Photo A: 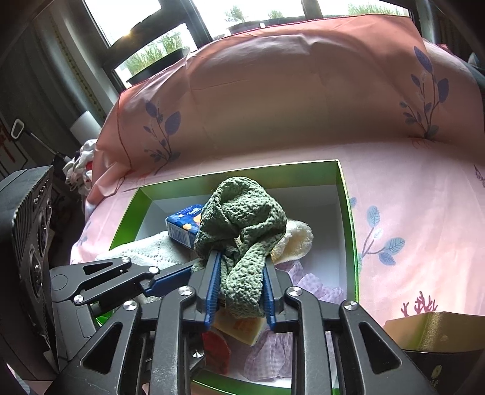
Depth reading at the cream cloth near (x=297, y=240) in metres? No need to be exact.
0.16 m
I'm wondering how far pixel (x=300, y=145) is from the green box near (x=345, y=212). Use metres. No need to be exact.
0.20 m
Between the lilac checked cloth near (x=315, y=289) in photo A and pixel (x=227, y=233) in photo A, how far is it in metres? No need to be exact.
0.09 m
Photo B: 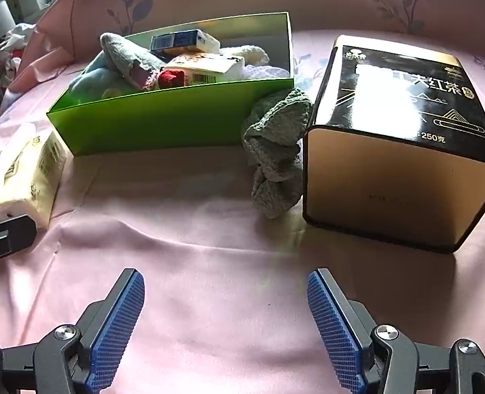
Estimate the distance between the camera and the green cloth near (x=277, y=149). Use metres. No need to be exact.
0.21 m
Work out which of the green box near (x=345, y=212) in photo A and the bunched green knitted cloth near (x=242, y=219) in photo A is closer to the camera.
the bunched green knitted cloth
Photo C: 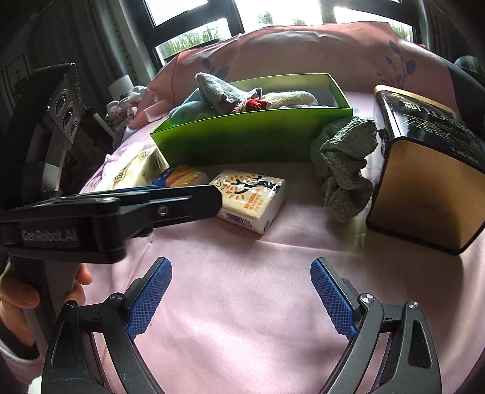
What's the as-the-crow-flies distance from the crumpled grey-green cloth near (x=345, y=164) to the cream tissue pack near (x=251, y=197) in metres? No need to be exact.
0.09 m
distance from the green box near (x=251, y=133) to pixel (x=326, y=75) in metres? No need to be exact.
0.23 m
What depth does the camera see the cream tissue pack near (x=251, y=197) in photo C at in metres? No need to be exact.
0.16 m
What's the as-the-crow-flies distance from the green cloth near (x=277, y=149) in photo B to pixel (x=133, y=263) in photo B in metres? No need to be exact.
0.14 m
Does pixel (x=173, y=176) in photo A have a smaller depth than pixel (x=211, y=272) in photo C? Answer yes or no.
no
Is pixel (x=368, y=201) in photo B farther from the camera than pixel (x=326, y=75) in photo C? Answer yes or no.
no
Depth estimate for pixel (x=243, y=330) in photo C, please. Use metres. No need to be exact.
0.11 m
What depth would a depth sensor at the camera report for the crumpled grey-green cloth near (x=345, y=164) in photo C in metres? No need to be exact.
0.13 m
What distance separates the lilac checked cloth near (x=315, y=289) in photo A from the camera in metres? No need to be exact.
0.13 m
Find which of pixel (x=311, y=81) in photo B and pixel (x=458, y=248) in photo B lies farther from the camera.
pixel (x=311, y=81) in photo B
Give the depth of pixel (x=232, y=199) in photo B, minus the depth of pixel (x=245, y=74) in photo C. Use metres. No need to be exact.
-0.21 m
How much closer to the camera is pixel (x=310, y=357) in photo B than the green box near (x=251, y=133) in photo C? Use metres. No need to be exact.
0.05 m
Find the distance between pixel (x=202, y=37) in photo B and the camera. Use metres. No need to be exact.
0.31 m
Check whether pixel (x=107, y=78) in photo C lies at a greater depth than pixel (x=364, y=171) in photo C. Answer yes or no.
yes
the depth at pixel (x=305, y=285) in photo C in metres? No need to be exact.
0.12 m
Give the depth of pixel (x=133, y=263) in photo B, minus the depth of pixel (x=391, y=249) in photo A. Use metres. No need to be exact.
0.07 m
